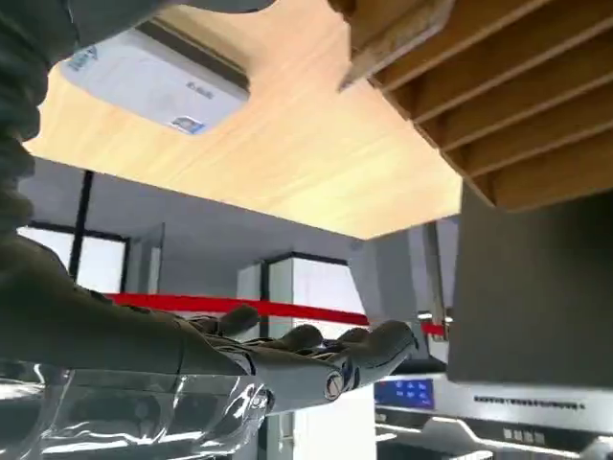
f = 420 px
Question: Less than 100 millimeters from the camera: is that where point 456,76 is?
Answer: nope

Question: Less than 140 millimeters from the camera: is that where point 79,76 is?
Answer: nope

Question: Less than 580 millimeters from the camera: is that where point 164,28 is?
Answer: yep

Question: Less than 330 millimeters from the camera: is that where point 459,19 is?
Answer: yep

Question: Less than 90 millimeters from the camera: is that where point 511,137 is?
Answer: nope

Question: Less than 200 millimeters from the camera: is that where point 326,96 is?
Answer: nope

